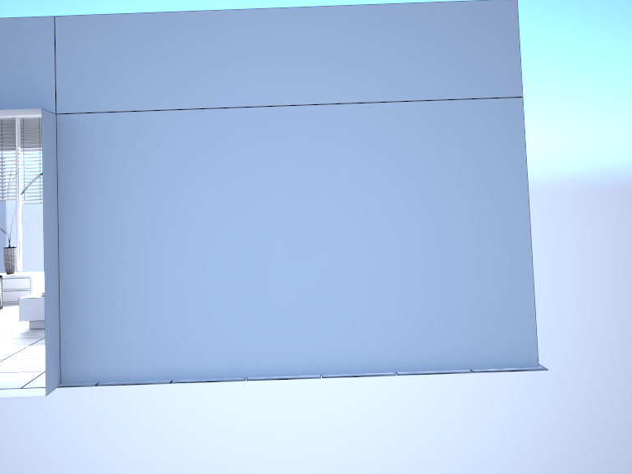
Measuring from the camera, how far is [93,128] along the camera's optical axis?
5944 millimetres

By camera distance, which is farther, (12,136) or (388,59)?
(12,136)

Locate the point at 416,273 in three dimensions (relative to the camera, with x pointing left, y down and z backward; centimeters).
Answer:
(-82, 29, -610)

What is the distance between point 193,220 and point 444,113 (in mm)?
2269

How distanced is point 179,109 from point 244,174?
769 millimetres

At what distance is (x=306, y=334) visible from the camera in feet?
20.0

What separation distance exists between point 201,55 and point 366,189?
5.82 ft

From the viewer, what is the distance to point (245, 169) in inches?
237

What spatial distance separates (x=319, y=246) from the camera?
6058 mm

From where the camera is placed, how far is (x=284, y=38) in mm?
5976

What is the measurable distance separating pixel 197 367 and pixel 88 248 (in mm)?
1322

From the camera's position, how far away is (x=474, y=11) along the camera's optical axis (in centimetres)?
603

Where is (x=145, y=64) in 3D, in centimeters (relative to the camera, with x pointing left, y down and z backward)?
(143, -144, -594)

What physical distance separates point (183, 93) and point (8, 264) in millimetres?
7085

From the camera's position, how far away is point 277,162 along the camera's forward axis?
19.7ft

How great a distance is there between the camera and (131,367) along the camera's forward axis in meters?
6.04

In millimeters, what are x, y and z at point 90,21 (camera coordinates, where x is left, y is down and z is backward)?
(1892, -1798, -5902)

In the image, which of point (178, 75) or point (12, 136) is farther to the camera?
point (12, 136)

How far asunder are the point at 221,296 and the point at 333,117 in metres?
1.74

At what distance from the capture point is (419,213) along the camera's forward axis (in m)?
6.08
